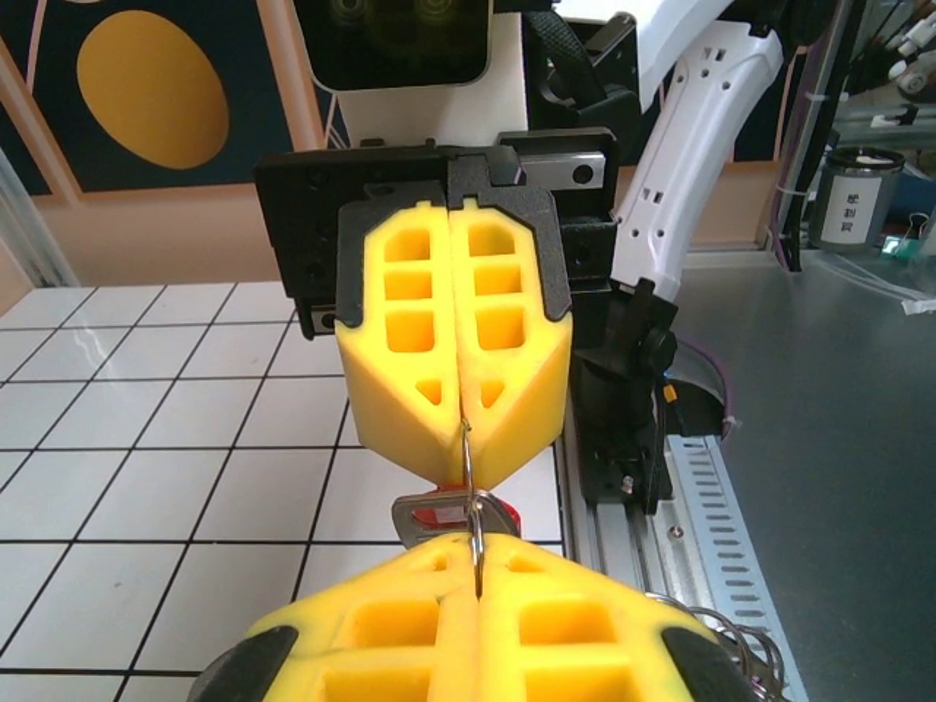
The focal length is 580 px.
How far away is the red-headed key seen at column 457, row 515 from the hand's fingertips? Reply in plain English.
Something like 1.9 cm.
